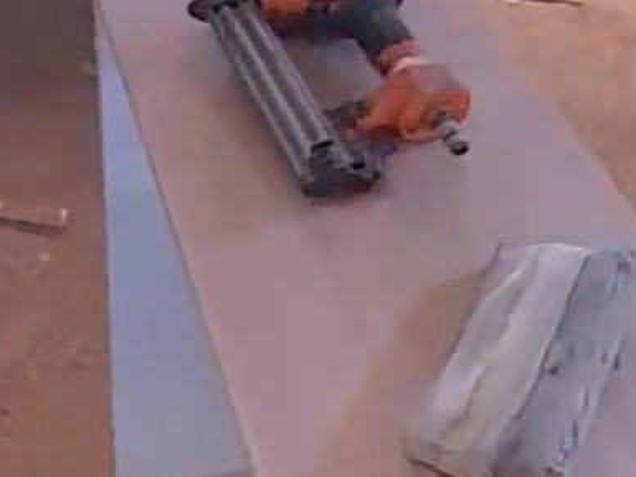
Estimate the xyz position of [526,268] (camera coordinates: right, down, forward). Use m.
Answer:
(0.122, 0.019, 0.591)

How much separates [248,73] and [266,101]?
3.4 cm

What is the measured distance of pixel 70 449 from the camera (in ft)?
4.561

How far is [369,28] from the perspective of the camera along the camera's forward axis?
75.0 cm

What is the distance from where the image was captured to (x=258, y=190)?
0.662 metres

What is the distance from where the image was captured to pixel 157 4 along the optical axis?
768 mm

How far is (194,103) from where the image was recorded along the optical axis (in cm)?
72.4

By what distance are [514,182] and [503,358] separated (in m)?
0.164

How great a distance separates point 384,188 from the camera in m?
0.659

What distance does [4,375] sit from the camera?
1448 millimetres

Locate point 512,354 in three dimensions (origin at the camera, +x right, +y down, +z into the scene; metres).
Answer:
(0.103, 0.063, 0.531)

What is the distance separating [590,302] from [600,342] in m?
0.026

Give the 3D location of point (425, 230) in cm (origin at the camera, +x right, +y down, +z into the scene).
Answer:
(6.9, -0.4, 64.8)

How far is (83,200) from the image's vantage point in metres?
1.718

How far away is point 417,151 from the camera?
0.684m
